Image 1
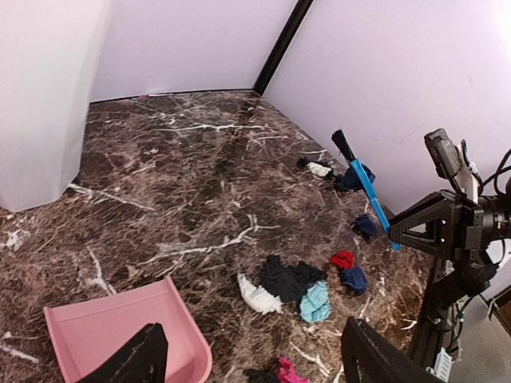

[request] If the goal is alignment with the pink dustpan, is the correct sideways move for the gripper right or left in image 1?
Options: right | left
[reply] left
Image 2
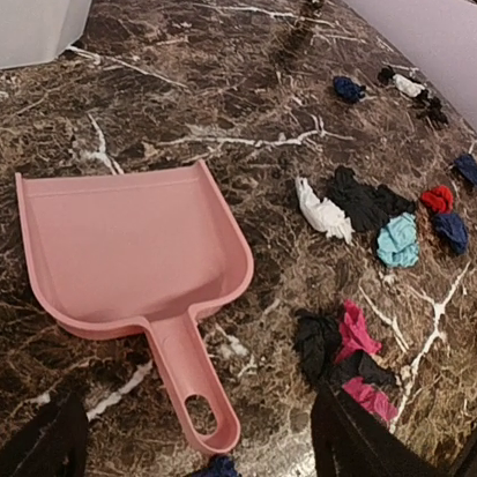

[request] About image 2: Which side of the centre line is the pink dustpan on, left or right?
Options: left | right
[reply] left
